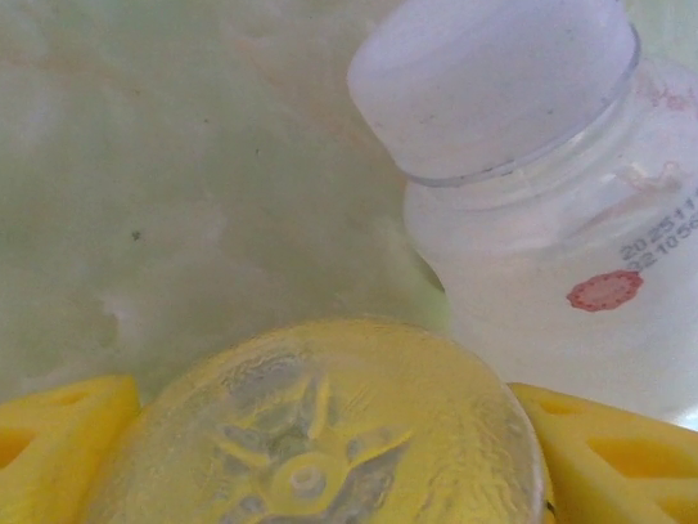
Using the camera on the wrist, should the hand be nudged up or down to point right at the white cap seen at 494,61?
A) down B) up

B

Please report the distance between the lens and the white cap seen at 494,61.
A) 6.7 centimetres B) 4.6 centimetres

A

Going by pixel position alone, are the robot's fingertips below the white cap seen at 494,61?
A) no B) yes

B

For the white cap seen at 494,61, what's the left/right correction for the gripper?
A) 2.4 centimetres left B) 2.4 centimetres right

B

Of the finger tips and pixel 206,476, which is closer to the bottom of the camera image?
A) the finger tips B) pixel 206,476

B

